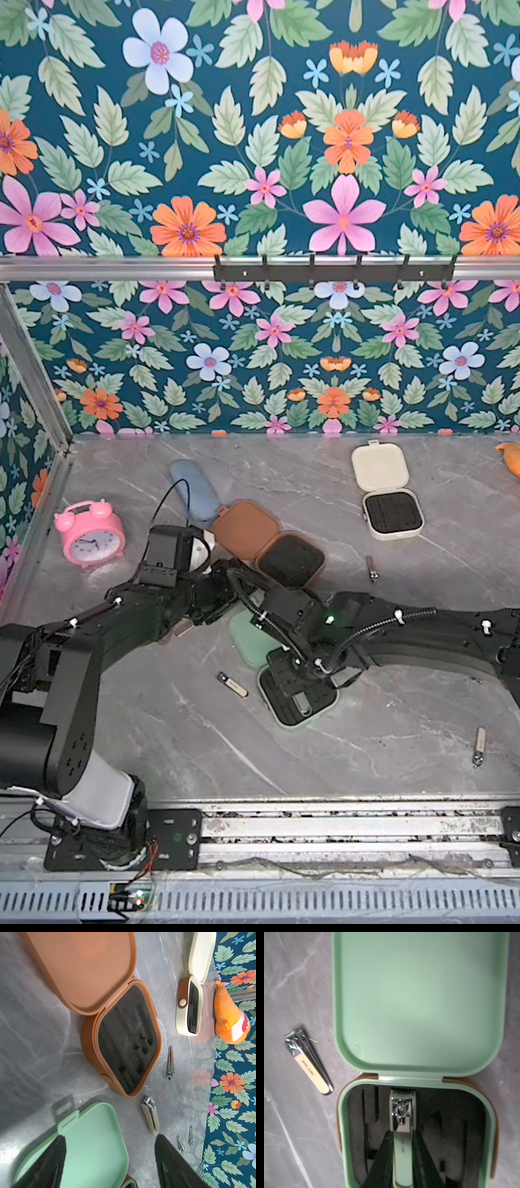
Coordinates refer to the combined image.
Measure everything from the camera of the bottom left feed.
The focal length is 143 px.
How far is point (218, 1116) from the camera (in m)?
0.66
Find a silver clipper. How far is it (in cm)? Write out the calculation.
Location: (170, 1062)
Opposite edges: (170, 1045), (170, 1080)
Apparent size = 1080 - 1045 = 35 px
Real size ≈ 6.5 cm
Distance = focal length * real size / apparent size = 143 * 6.5 / 35 = 26.6 cm
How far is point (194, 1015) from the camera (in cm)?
33.0
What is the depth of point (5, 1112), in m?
0.10
